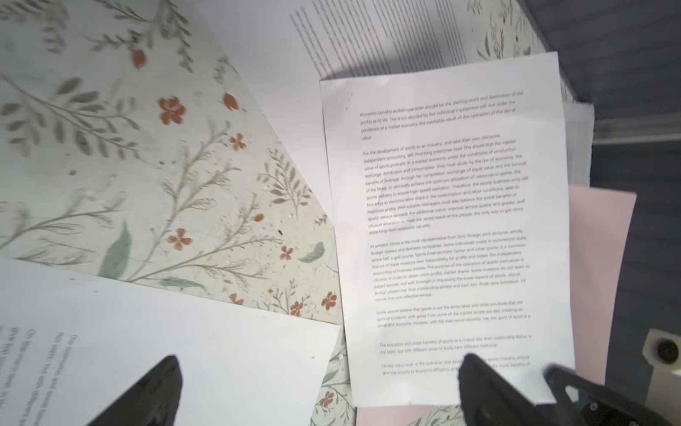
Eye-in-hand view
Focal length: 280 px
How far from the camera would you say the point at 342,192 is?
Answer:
0.263 meters
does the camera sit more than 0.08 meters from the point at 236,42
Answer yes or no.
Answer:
yes
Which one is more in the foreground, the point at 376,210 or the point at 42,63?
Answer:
the point at 42,63
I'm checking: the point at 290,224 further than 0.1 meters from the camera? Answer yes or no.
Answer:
yes
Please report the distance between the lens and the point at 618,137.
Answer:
0.722 meters
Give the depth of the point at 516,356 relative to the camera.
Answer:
0.291 meters
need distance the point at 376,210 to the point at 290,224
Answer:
0.084 meters
